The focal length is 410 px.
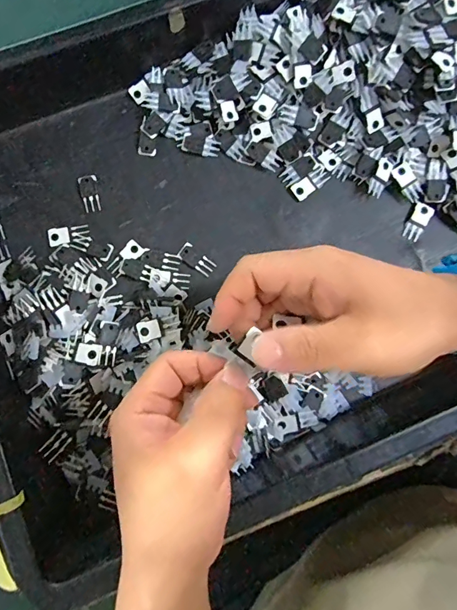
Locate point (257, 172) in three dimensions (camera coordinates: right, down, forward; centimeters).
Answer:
(2.6, -11.9, 36.0)

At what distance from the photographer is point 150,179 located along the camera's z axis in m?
0.355

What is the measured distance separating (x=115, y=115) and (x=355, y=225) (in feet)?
0.780

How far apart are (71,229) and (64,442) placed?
6.72 inches

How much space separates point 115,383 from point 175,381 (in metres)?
0.093

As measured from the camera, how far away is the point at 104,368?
310 millimetres

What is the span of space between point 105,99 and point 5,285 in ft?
0.619

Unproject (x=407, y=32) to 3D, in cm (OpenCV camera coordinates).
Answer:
(13.7, -20.8, 30.3)

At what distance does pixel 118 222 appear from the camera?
0.346m

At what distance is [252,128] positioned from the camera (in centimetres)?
35.2

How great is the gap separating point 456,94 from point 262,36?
0.166 metres

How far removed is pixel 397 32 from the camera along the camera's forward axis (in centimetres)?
30.2

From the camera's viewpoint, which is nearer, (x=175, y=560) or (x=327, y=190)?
(x=175, y=560)

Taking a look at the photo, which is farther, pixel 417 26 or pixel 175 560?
pixel 417 26

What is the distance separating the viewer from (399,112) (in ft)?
1.091

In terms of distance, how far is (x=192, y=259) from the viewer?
0.350 m

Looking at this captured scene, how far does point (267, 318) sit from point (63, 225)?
0.658 feet

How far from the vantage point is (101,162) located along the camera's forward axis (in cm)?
34.9

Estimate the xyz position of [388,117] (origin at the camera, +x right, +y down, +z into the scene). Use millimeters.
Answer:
(135, -159, 343)

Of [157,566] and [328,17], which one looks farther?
[328,17]

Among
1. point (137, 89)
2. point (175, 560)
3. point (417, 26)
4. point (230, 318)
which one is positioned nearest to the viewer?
point (175, 560)

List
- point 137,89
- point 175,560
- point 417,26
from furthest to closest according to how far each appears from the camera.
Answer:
point 137,89, point 417,26, point 175,560

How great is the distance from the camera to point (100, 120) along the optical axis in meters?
0.351
